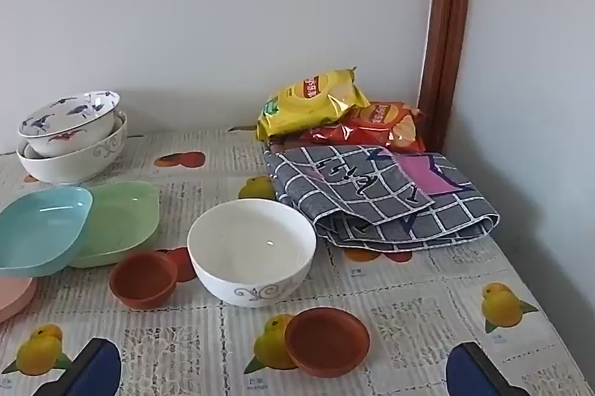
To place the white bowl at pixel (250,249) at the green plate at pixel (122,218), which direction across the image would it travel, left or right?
left

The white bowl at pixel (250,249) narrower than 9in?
yes

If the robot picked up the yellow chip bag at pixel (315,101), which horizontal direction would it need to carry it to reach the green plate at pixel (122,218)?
left

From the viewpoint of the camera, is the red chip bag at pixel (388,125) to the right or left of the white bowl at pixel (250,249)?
right

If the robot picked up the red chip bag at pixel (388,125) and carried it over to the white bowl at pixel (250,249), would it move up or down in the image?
down

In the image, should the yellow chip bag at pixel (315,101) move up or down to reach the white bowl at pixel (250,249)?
down

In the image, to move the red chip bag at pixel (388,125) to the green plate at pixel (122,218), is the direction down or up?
down

